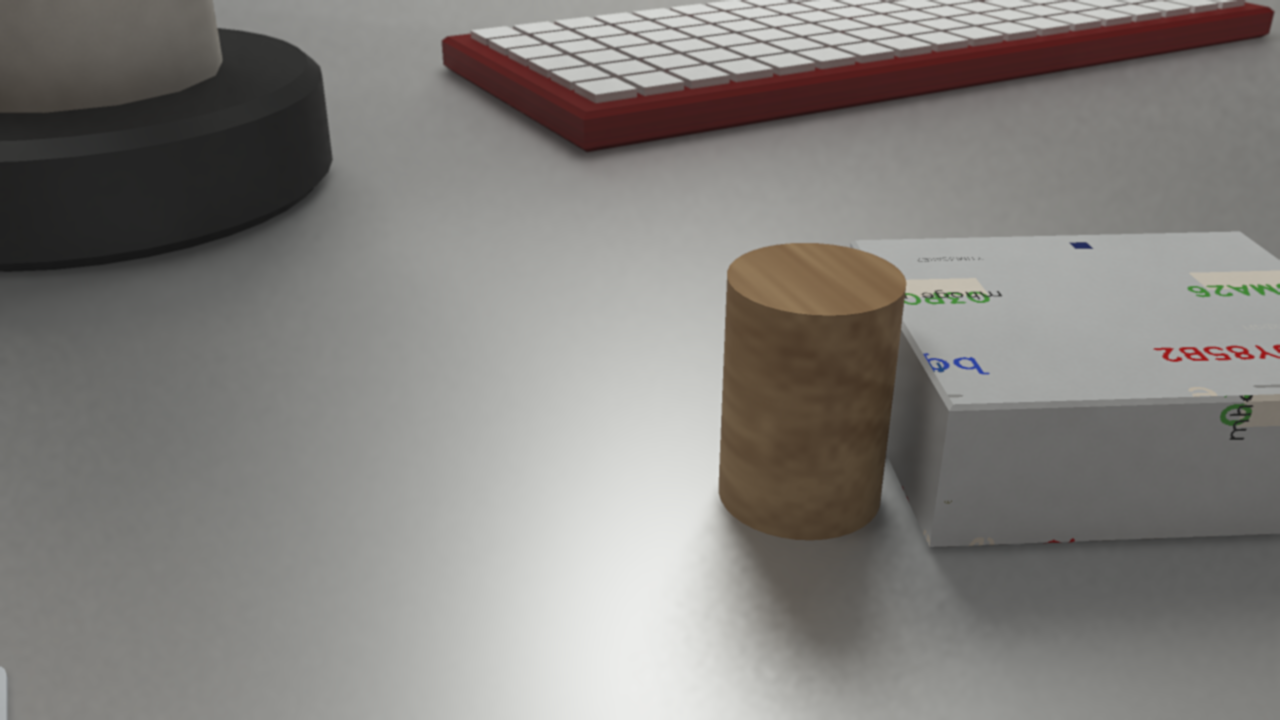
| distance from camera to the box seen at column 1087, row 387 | 197 millimeters |
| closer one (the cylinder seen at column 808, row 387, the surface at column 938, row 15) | the cylinder seen at column 808, row 387 |
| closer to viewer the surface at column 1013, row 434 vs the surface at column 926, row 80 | the surface at column 1013, row 434 |
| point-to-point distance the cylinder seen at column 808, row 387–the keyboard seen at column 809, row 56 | 283 millimeters |
